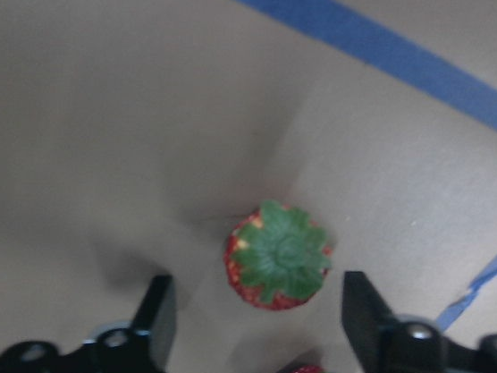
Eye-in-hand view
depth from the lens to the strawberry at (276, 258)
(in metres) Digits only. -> 0.120
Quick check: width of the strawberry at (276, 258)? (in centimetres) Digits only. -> 3.1
